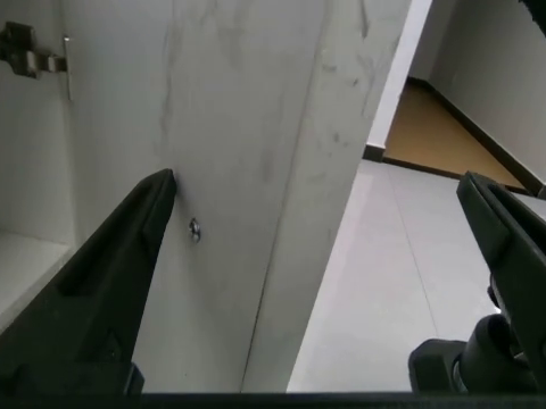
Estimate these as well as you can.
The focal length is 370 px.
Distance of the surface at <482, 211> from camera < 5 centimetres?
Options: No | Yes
No
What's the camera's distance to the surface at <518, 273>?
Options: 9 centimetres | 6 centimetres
9 centimetres
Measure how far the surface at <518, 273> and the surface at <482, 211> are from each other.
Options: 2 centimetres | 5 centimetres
2 centimetres
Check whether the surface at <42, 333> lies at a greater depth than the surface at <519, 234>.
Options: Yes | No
No
